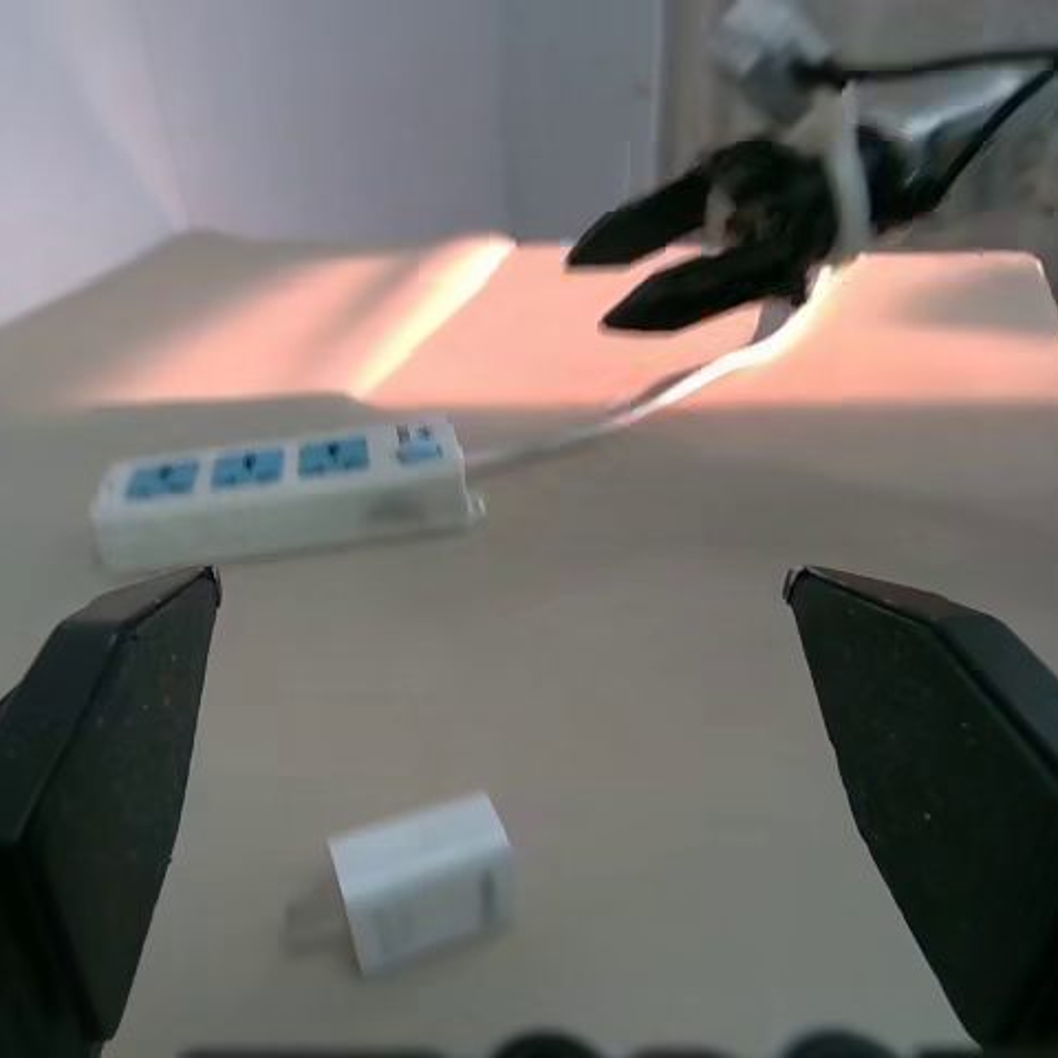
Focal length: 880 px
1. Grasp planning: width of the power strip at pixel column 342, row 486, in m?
approximately 0.058 m
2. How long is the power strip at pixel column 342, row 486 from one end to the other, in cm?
approximately 17.9 cm
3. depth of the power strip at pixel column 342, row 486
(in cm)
approximately 42.0 cm
